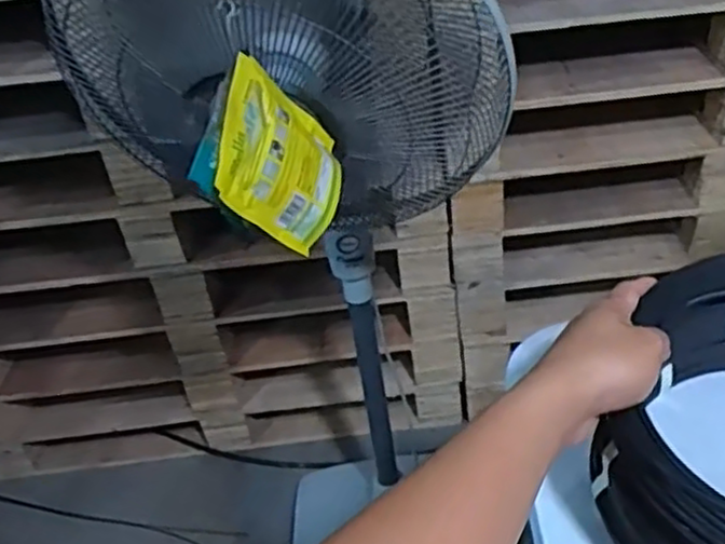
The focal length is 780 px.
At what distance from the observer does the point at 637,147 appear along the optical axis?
1319mm

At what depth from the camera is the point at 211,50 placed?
0.810 metres

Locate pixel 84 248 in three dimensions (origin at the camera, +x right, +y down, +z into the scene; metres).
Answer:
(-0.470, -0.039, 1.391)

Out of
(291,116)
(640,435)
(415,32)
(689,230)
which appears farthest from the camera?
(689,230)

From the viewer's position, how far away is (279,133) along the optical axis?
2.132ft

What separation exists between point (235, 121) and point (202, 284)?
0.831 meters

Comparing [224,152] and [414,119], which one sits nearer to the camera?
[224,152]

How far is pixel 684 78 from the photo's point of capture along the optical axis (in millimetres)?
1197

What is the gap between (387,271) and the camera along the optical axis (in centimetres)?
141.4

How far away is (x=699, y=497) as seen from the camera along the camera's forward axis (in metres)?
0.410

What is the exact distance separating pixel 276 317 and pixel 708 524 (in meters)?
1.158

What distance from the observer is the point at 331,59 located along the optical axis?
777 millimetres

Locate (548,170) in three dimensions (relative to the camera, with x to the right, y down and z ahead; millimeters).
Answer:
(323, -177, 1335)

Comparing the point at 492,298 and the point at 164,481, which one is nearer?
the point at 492,298

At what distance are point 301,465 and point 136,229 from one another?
0.626 metres

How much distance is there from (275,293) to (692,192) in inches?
30.86

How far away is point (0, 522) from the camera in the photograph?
1.622m

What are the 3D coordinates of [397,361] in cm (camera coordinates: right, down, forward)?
(7.1, 17.4, 153.2)

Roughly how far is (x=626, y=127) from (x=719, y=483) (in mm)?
887

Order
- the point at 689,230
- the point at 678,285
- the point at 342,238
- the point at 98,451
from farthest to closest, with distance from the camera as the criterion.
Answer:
the point at 98,451, the point at 689,230, the point at 342,238, the point at 678,285

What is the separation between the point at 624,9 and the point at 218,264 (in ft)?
2.572

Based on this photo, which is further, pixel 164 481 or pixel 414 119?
pixel 164 481

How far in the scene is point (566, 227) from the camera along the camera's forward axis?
4.558 feet
